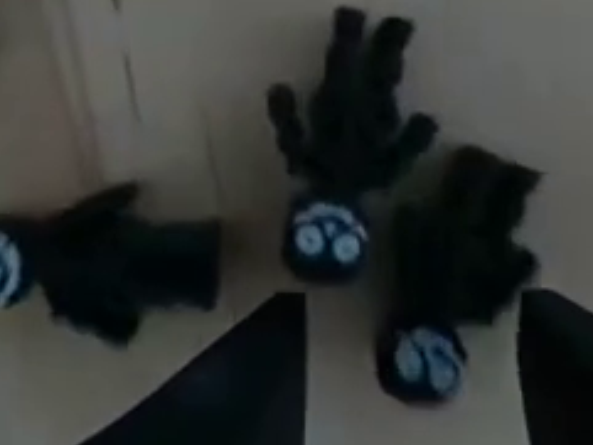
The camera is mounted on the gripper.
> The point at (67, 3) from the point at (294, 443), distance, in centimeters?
6.3 centimetres
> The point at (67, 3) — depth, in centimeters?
10.5 centimetres
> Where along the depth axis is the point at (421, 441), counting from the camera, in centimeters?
11.5 centimetres
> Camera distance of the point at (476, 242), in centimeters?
10.6 centimetres
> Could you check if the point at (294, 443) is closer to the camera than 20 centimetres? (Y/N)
Y
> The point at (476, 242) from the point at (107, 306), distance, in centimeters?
5.0 centimetres
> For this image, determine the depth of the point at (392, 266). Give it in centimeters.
11.0 centimetres
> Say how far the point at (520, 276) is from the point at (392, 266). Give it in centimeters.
1.7 centimetres
